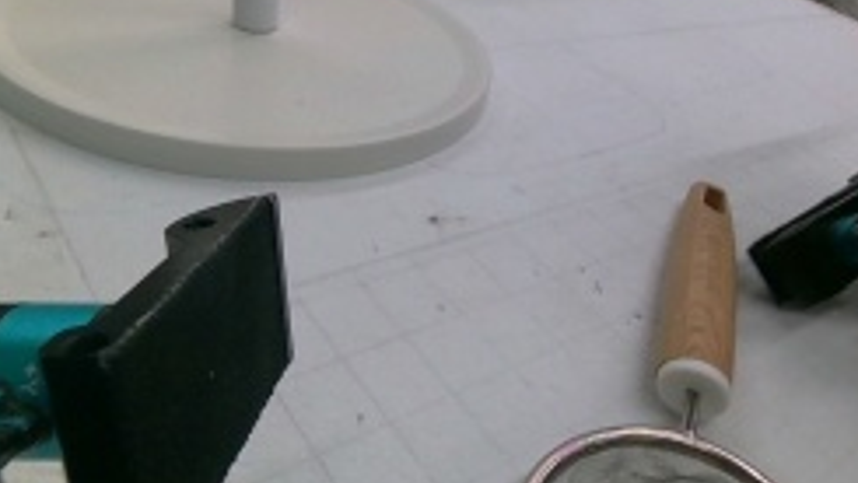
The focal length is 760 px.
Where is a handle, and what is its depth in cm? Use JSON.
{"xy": [698, 288], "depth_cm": 22.8}
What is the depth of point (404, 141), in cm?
28.1
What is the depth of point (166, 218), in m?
0.23
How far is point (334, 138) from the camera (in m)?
0.27
